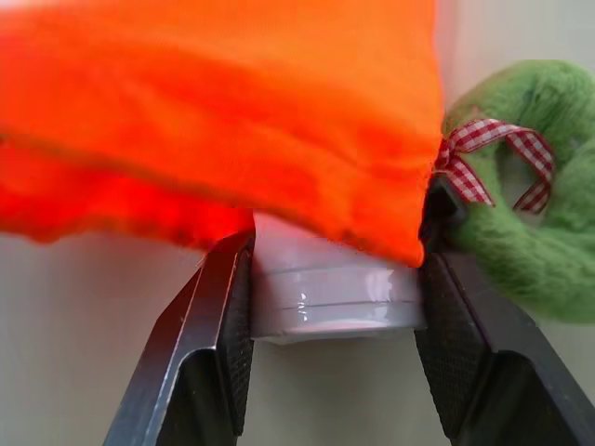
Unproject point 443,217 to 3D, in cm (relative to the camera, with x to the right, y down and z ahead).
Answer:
(3.3, -0.1, 8.0)

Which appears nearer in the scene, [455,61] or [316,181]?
[316,181]

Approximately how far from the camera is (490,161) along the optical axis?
0.085 metres

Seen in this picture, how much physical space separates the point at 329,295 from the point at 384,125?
36 millimetres

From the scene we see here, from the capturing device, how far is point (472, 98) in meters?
0.095

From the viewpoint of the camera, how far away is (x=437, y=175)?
0.257 feet

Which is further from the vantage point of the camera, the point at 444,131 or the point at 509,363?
the point at 444,131

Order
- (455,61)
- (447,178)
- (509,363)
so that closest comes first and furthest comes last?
(509,363) < (447,178) < (455,61)

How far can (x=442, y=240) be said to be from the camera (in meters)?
0.082

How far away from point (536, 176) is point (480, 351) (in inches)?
2.75

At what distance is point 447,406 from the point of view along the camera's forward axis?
0.230 ft

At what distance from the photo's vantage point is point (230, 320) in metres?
0.064

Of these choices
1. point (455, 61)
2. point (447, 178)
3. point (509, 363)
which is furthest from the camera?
point (455, 61)

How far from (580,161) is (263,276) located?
0.085 m

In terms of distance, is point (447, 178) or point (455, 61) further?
point (455, 61)

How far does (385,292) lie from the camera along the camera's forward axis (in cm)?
7.2

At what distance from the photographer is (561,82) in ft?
0.315

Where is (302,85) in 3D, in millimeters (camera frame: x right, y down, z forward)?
(2, -26, 70)

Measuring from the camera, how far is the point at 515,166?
0.106 m

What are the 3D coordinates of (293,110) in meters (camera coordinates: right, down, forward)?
(0.000, -0.021, 0.069)

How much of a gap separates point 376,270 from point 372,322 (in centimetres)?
1.0
